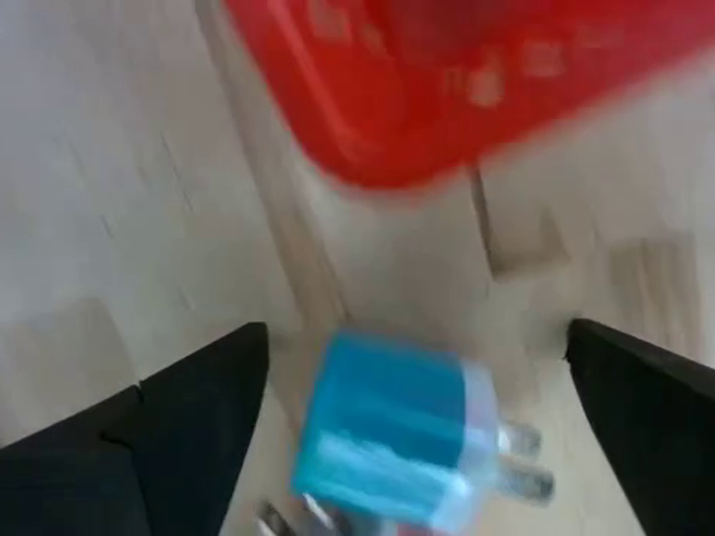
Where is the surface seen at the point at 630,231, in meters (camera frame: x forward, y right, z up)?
(0.103, 0.060, 0.008)

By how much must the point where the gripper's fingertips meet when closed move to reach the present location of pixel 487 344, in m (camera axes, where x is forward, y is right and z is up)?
(0.005, 0.014, 0.000)

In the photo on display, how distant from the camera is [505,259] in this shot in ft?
0.352

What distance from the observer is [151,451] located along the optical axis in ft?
0.207

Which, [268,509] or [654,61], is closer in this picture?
[654,61]

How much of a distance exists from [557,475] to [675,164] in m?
0.081

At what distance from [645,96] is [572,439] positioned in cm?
8.2

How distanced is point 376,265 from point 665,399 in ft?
0.201

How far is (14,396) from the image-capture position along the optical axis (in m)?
0.130

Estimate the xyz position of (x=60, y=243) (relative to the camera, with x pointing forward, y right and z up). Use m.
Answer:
(0.117, -0.069, 0.006)

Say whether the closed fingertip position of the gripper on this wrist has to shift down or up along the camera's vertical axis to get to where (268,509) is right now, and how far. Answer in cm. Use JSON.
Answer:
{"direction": "down", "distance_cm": 4.7}

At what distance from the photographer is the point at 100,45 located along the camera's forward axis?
10.4 cm

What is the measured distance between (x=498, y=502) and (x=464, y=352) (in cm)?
4.6

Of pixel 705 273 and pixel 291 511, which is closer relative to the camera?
pixel 705 273

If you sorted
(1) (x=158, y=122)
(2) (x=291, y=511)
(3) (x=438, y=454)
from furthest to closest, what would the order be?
1. (2) (x=291, y=511)
2. (1) (x=158, y=122)
3. (3) (x=438, y=454)

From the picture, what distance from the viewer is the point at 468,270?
109 mm

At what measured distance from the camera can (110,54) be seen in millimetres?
104

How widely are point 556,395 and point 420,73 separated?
8.0cm

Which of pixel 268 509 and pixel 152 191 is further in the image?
pixel 268 509

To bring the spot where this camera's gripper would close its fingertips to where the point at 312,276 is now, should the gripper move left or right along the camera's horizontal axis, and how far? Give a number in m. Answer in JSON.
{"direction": "left", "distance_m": 0.027}

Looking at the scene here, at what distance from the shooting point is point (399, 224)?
107 mm

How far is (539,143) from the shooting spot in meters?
0.100

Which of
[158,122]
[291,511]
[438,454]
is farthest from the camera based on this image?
[291,511]

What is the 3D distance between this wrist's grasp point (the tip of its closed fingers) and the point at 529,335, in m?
0.024

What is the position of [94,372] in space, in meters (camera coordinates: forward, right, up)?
(0.126, -0.066, -0.027)

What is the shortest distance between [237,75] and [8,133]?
5.4 cm

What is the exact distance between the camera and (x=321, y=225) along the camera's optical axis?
10.9 centimetres
